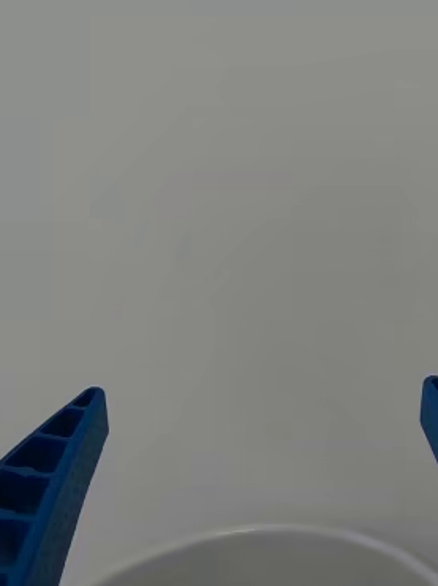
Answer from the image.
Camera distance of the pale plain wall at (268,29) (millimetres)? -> About 341 mm
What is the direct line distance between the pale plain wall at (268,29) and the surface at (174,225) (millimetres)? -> About 128 mm
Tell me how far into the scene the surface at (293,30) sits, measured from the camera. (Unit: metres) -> About 0.337 m
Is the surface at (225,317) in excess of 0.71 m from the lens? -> No
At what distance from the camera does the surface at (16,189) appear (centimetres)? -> About 40.2 cm
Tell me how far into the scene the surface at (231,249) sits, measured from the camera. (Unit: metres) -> About 0.368 m
